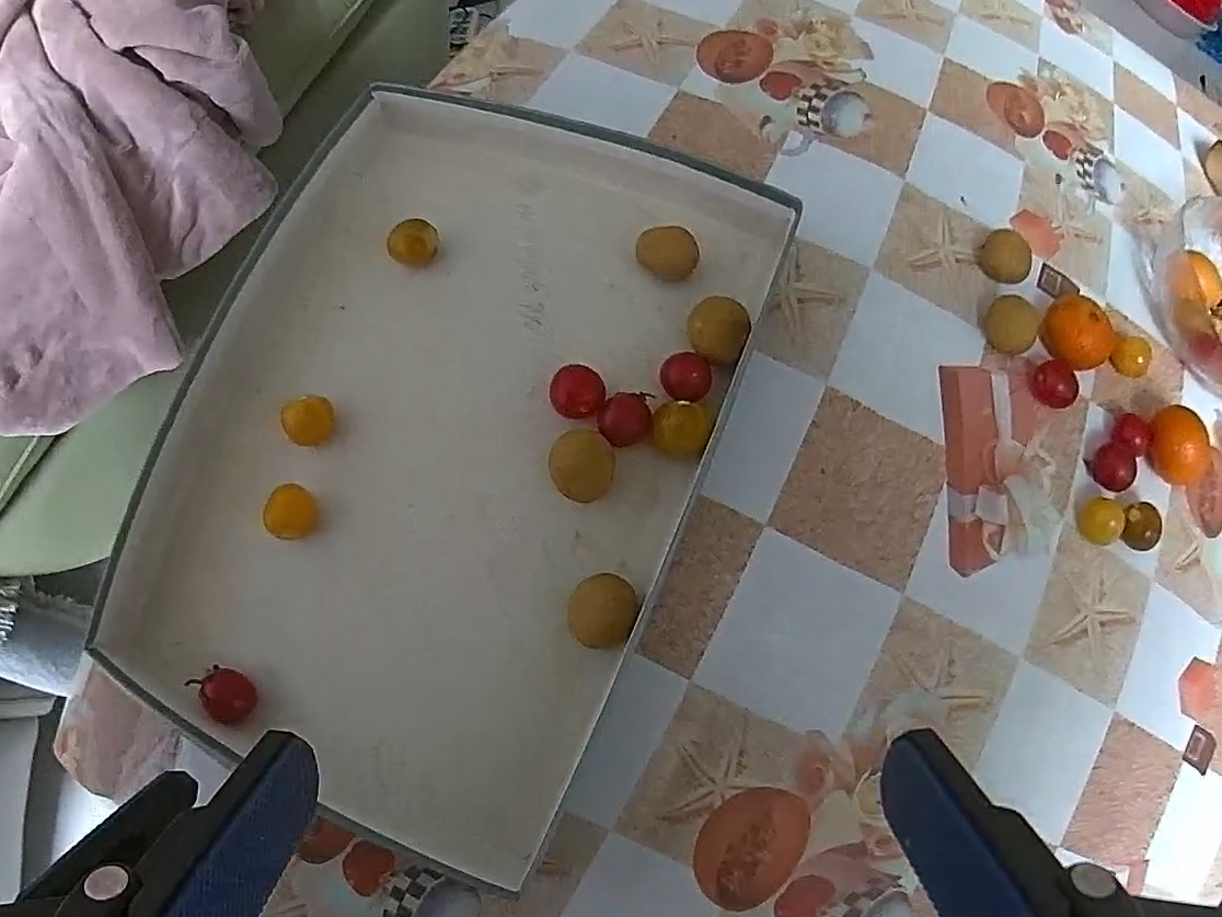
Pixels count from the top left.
Estimate the brownish-yellow round fruit at pixel (603, 606)'s real width, not how big it looks in the image. In m, please. 0.025 m.
